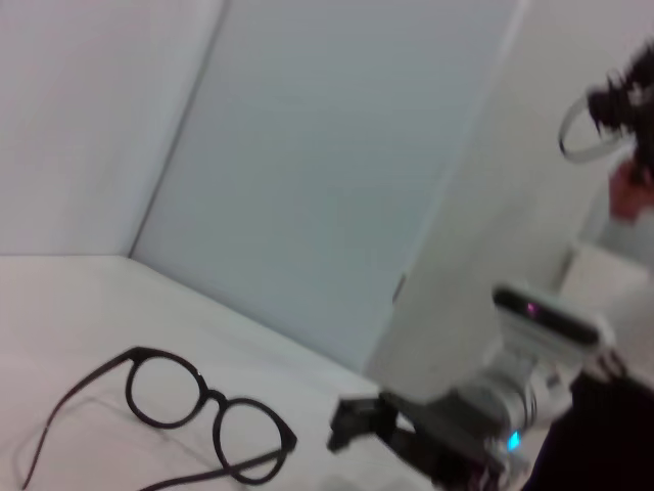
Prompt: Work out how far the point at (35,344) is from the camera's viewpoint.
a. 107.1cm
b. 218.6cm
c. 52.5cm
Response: c. 52.5cm

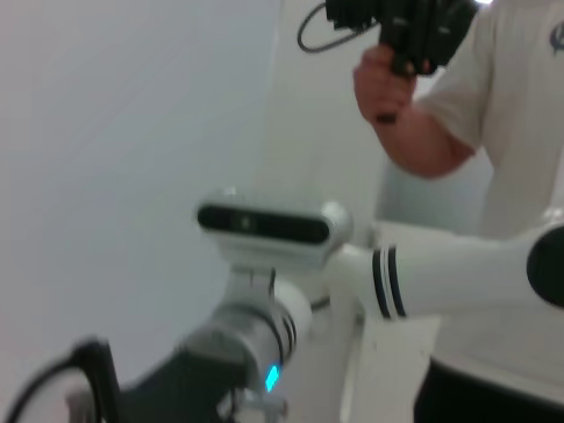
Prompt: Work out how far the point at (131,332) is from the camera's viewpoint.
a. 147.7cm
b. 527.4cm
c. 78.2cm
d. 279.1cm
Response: c. 78.2cm

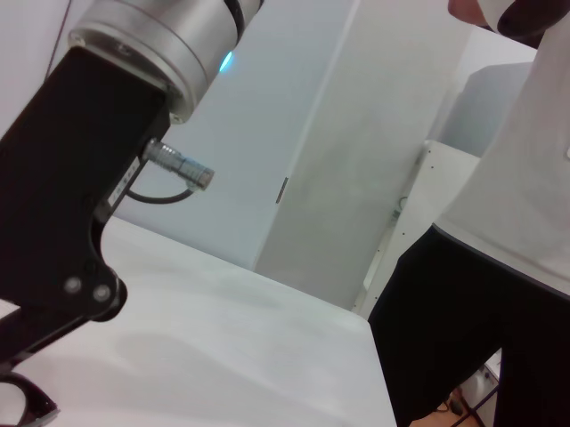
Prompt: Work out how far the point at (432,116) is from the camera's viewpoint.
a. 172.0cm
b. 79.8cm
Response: a. 172.0cm

